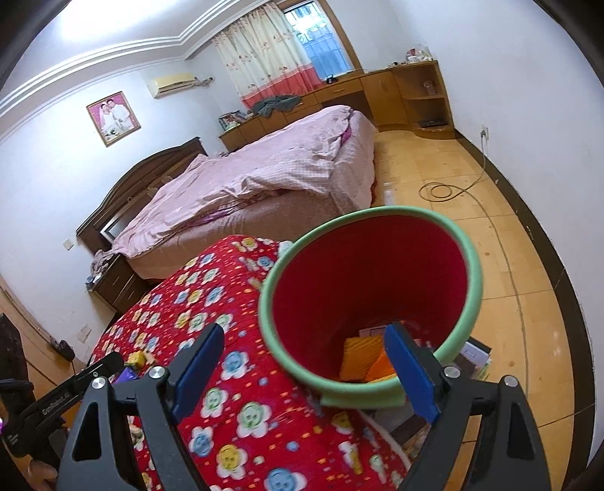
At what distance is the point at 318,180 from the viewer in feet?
2.520

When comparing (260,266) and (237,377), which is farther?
(260,266)

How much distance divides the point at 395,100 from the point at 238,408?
9.659 feet

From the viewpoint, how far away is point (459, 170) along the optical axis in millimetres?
1321

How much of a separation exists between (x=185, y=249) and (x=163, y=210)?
857 millimetres

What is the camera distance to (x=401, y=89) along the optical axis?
6.212 feet

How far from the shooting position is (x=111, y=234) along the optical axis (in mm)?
1698

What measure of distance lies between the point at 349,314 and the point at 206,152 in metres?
3.452

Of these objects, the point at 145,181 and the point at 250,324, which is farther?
the point at 145,181

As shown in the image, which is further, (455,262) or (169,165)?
(169,165)

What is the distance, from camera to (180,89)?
2.575 metres

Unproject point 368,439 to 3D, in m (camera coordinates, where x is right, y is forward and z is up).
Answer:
(0.075, 0.185, -0.215)

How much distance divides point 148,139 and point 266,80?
1.877 m

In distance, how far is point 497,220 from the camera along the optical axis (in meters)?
0.862

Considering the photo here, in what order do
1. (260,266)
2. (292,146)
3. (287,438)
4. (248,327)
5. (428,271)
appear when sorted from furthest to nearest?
(292,146) → (260,266) → (428,271) → (248,327) → (287,438)

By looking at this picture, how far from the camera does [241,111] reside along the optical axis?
329.3 centimetres

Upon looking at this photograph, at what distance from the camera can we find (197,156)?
9.084 feet

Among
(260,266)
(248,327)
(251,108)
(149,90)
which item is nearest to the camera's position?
(248,327)

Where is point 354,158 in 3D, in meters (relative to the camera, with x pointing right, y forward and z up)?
(0.254, 1.059, 0.424)

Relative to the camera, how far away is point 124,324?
0.437m

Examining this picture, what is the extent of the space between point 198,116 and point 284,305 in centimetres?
372.6

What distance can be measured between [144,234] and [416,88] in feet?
9.356

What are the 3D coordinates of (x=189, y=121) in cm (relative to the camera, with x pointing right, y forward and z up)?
(-165.2, 279.4, 186.3)
